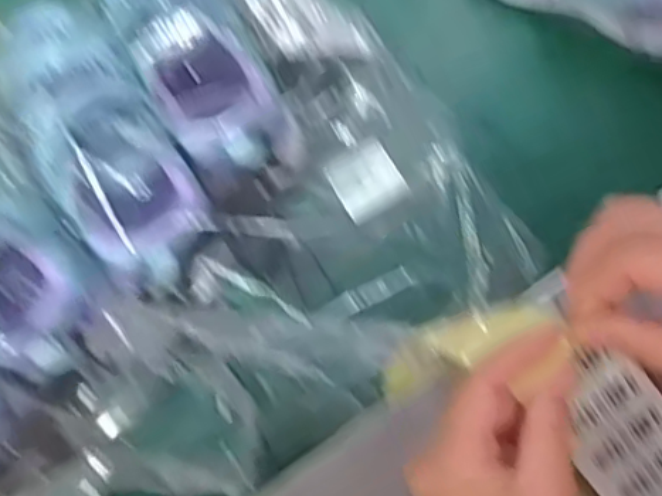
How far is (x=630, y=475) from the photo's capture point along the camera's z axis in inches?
14.41

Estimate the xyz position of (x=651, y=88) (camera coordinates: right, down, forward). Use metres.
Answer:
(0.194, -0.097, 0.466)

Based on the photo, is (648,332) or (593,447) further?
(593,447)

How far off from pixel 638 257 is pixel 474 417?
9.2 cm

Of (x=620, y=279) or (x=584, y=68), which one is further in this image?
(x=584, y=68)

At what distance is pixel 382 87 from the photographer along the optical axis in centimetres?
46.2

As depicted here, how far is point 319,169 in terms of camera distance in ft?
1.501

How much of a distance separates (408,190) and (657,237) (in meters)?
0.177

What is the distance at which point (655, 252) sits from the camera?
300mm

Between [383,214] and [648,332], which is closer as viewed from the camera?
[648,332]

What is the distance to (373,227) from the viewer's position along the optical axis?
1.489ft

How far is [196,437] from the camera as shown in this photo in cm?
39.3

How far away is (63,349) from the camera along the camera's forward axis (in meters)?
0.392

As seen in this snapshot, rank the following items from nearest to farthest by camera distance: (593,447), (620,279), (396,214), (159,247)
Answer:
(620,279), (593,447), (159,247), (396,214)

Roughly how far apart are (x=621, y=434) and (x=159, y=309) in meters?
0.227

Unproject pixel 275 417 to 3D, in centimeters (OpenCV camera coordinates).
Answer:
(-2.8, 8.8, 42.1)

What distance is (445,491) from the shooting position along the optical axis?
1.043ft

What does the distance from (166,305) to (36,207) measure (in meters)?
0.088

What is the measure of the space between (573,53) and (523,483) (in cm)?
27.7

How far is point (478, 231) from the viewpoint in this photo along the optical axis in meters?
0.365

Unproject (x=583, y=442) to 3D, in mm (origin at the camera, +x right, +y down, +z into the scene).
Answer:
(115, 89, 357)

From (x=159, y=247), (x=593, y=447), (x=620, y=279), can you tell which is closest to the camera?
(x=620, y=279)

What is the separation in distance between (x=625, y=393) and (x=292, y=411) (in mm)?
168
